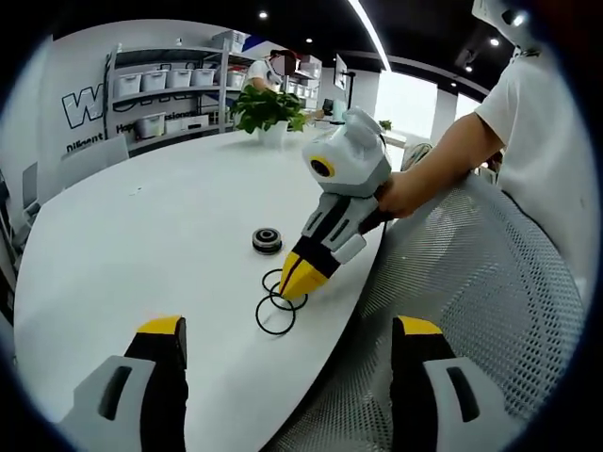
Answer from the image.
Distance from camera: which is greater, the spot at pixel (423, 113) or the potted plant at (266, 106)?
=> The spot at pixel (423, 113), it's more distant.
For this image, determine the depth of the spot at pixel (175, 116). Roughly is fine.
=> About 209 centimetres.
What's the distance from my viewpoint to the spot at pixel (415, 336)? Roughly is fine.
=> 8 centimetres, roughly.
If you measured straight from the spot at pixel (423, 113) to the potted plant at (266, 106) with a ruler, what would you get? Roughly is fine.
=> About 559 centimetres apart.
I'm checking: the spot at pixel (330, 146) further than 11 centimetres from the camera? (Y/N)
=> Y
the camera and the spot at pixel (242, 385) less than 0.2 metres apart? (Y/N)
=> Y
